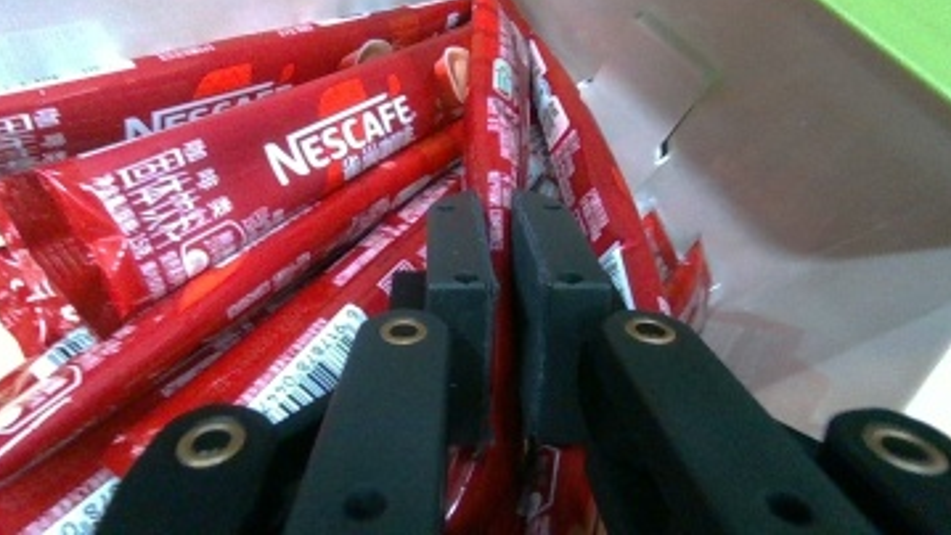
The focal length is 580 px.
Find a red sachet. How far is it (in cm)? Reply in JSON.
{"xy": [131, 215], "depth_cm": 9.0}
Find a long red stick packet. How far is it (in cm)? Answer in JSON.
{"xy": [107, 377], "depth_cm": 8.5}
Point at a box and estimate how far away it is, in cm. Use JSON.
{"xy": [801, 157], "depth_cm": 13.2}
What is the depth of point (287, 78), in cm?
13.2
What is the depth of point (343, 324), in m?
0.103
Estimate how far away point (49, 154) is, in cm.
10.6
